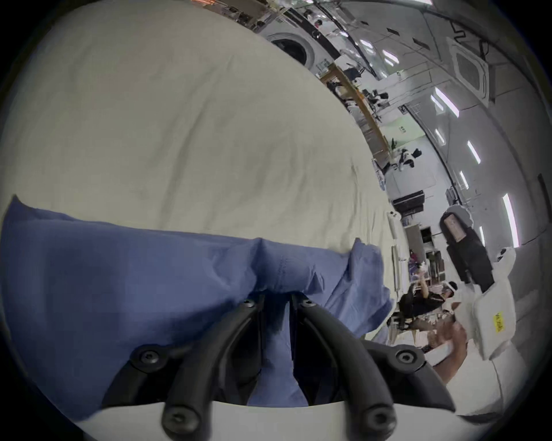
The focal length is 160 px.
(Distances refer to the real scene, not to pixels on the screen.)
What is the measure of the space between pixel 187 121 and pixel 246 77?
0.524 ft

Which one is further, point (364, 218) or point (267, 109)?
point (364, 218)

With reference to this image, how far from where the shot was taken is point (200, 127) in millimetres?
115

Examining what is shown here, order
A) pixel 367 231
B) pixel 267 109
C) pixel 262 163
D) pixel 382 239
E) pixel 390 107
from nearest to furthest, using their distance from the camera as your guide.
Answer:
pixel 262 163
pixel 267 109
pixel 367 231
pixel 382 239
pixel 390 107

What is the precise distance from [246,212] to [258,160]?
0.06 meters

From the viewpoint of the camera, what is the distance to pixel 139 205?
72 millimetres

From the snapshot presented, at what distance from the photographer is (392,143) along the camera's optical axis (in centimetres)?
296.7

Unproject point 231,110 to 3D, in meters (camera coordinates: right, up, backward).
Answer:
(-0.047, 0.117, -0.145)

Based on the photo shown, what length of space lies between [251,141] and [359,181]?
1.113ft

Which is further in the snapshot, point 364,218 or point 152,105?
point 364,218

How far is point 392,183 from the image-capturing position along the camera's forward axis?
155.55 inches

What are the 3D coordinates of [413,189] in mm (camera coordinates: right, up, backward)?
(3872, 877, -3503)

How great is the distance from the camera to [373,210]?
0.41 metres

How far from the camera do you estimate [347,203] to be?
0.28m

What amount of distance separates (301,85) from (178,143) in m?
0.45

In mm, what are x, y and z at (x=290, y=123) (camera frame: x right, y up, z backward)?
(22, 151, -223)

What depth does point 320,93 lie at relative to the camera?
0.49 m

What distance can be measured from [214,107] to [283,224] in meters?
0.14

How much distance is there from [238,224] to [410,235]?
3.81 m

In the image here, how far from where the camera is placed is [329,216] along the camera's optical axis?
0.718ft

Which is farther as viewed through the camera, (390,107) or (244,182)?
(390,107)

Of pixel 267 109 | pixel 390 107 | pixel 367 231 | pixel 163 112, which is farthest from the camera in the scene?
pixel 390 107

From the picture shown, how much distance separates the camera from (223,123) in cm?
13.3
